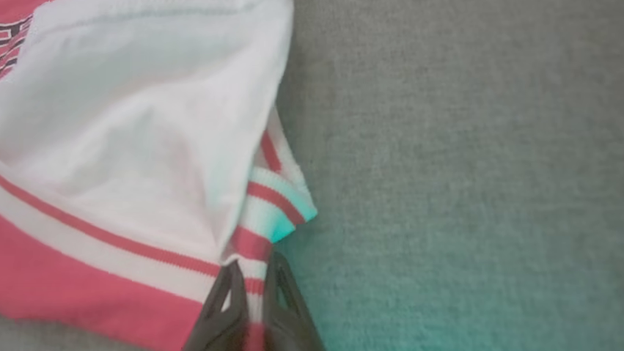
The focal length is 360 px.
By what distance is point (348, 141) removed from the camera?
123mm

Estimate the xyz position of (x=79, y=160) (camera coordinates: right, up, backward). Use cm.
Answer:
(-8.1, 0.6, -11.7)

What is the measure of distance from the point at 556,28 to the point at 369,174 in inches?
3.14

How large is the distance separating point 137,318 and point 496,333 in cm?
9.8

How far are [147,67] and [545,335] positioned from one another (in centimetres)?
14.0

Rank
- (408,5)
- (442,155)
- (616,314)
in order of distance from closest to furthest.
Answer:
(616,314), (442,155), (408,5)

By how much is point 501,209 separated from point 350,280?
1.78 inches

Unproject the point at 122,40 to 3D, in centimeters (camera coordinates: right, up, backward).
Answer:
(-6.5, 4.7, -12.3)

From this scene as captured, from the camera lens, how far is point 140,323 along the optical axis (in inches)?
3.79

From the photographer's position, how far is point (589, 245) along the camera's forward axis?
0.101 meters

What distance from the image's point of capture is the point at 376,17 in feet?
0.496

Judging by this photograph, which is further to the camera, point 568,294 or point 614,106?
point 614,106

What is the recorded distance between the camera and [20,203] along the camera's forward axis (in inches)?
4.55

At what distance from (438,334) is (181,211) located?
0.265 feet

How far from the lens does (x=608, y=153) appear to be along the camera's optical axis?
0.369 feet

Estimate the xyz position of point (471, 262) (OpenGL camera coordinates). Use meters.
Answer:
(0.042, -0.023, -0.101)

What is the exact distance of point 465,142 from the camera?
0.119 m

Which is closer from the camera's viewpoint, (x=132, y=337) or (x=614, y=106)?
(x=132, y=337)

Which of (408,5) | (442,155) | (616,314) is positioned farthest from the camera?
(408,5)

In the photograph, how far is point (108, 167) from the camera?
4.57 inches

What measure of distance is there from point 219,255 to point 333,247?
3.3cm

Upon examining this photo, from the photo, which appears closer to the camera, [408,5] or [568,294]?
[568,294]

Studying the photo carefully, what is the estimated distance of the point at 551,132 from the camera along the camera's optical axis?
11.8 centimetres
